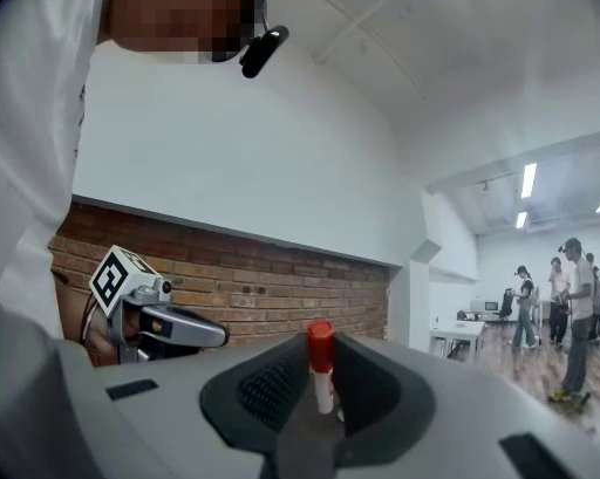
> closer to camera: the marker seen at column 320, row 367 or the point at column 479, row 187?
The marker seen at column 320, row 367
> i need the depth for the point at column 393, row 213
~52.0 inches
> Depth of the point at column 211, row 161 from the viewer?
~26.0 inches
> camera to the point at column 399, row 139 distance pls
~63.9 inches
